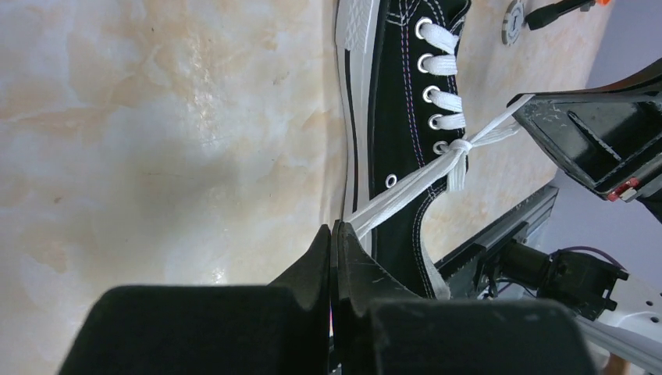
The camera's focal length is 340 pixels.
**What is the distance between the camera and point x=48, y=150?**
About 109 mm

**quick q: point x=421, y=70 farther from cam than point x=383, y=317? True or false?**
True

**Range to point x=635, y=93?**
About 220 mm

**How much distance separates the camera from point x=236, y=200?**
About 166 mm

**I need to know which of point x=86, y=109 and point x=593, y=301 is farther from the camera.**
Point x=593, y=301

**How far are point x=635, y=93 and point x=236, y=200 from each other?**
About 261 mm

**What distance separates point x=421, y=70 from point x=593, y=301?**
About 457 mm

